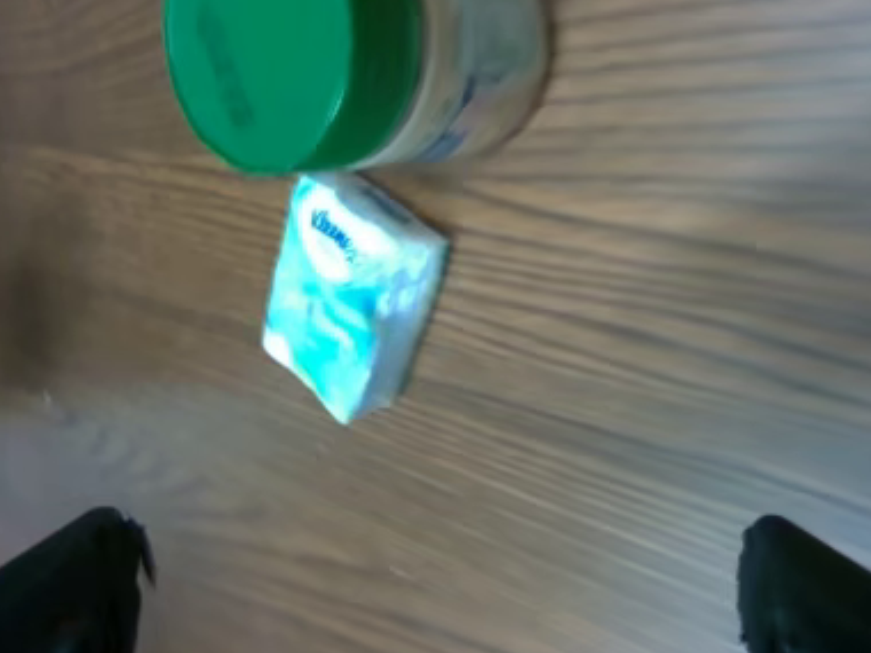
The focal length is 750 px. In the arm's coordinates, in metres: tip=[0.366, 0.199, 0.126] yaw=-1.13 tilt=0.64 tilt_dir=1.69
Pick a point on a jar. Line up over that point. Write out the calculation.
Jar: at (354, 17)
Where the gripper would land: (741, 315)
Offset right in the image ≈ -0.063 m
Offset up in the image ≈ 0.073 m
Image right, in the arm's axes = (cos(yaw), sin(yaw)) = (cos(-1.13), sin(-1.13)) = (0.427, -0.904)
Image up, in the arm's axes = (-sin(yaw), cos(yaw)) = (0.904, 0.427)
Move = offset right × image right + offset up × image up = -0.063 × (0.427, -0.904) + 0.073 × (0.904, 0.427) = (0.039, 0.088) m
Goal = tip + move = (0.366, 0.199) + (0.039, 0.088) = (0.405, 0.287) m
Distance to move = √(0.039² + 0.088²) = 0.096 m
Already lined up (within 0.02 m)? 0.096 ≥ 0.02, so no
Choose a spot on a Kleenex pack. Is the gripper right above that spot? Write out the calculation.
Kleenex pack: at (358, 269)
Where the gripper would land: (741, 315)
Offset right in the image ≈ -0.116 m
Offset up in the image ≈ 0.002 m
Image right, in the arm's axes = (cos(yaw), sin(yaw)) = (cos(-1.13), sin(-1.13)) = (0.427, -0.904)
Image up, in the arm's axes = (-sin(yaw), cos(yaw)) = (0.904, 0.427)
Move = offset right × image right + offset up × image up = -0.116 × (0.427, -0.904) + 0.002 × (0.904, 0.427) = (-0.048, 0.106) m
Goal = tip + move = (0.366, 0.199) + (-0.048, 0.106) = (0.318, 0.305) m
Distance to move = √((-0.048)² + 0.106²) = 0.116 m
Lined up (within 0.02 m)? 0.116 ≥ 0.02, so no
